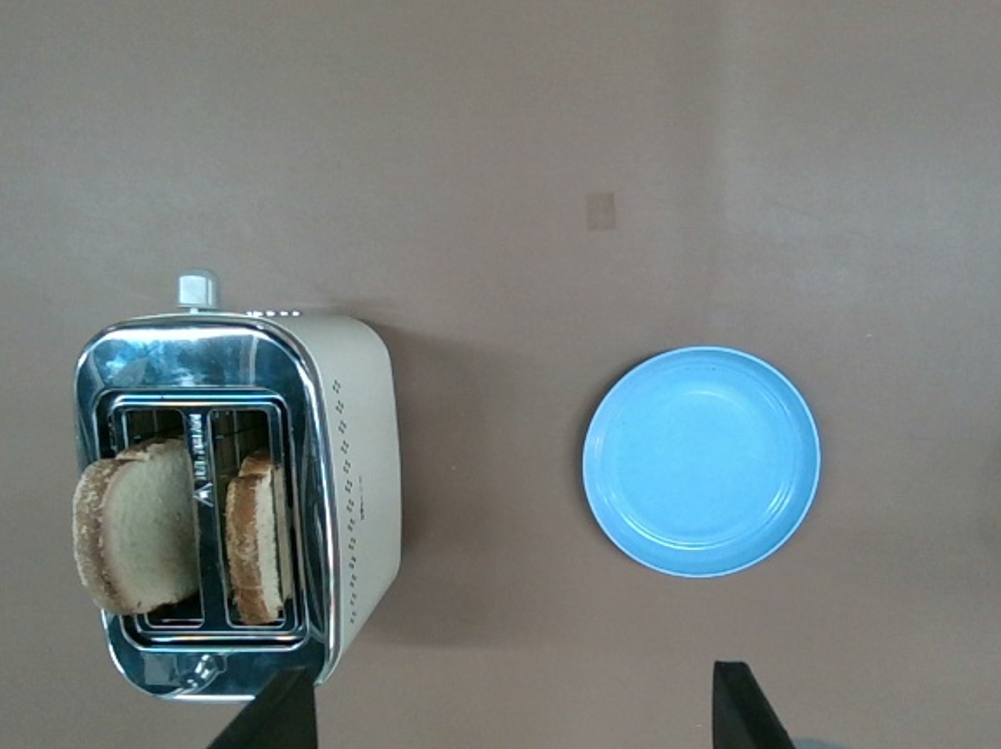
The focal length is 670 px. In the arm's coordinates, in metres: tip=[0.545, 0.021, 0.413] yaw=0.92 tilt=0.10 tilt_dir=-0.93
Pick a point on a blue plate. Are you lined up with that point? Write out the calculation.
Blue plate: at (703, 449)
Where the gripper would land: (562, 408)
Gap right in the image ≈ 0.121 m
Gap up in the image ≈ -0.036 m
Image right, in the arm's axes = (cos(yaw), sin(yaw)) = (cos(0.92), sin(0.92)) = (0.606, 0.796)
Image up, in the arm's axes = (-sin(yaw), cos(yaw)) = (-0.796, 0.606)
Move = gap right × image right + gap up × image up = 0.121 × (0.606, 0.796) + (-0.036) × (-0.796, 0.606) = (0.102, 0.074) m
Target = tip + move = (0.545, 0.021) + (0.102, 0.074) = (0.647, 0.095) m
Length of the move = √(0.102² + 0.074²) = 0.126 m
Lined up (within 0.02 m)? 0.126 ≥ 0.02, so no
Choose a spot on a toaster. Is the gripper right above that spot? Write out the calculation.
Toaster: at (295, 385)
Where the gripper would land: (562, 408)
Gap right in the image ≈ -0.152 m
Gap up in the image ≈ 0.044 m
Image right, in the arm's axes = (cos(yaw), sin(yaw)) = (cos(0.92), sin(0.92)) = (0.606, 0.796)
Image up, in the arm's axes = (-sin(yaw), cos(yaw)) = (-0.796, 0.606)
Move = gap right × image right + gap up × image up = -0.152 × (0.606, 0.796) + 0.044 × (-0.796, 0.606) = (-0.127, -0.094) m
Target = tip + move = (0.545, 0.021) + (-0.127, -0.094) = (0.418, -0.073) m
Length of the move = √((-0.127)² + (-0.094)²) = 0.158 m
Lined up (within 0.02 m)? 0.158 ≥ 0.02, so no
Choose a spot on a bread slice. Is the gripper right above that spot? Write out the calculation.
Bread slice: at (132, 498)
Where the gripper would land: (562, 408)
Gap right in the image ≈ -0.243 m
Gap up in the image ≈ -0.018 m
Image right, in the arm's axes = (cos(yaw), sin(yaw)) = (cos(0.92), sin(0.92)) = (0.606, 0.796)
Image up, in the arm's axes = (-sin(yaw), cos(yaw)) = (-0.796, 0.606)
Move = gap right × image right + gap up × image up = -0.243 × (0.606, 0.796) + (-0.018) × (-0.796, 0.606) = (-0.133, -0.204) m
Target = tip + move = (0.545, 0.021) + (-0.133, -0.204) = (0.412, -0.183) m
Length of the move = √((-0.133)² + (-0.204)²) = 0.244 m
Lined up (within 0.02 m)? 0.244 ≥ 0.02, so no
